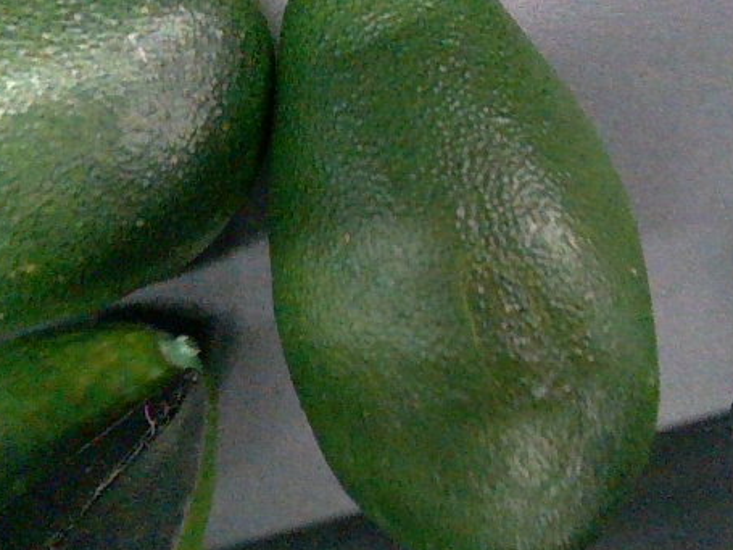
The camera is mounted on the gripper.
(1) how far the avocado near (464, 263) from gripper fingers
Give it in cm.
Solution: about 3.5 cm
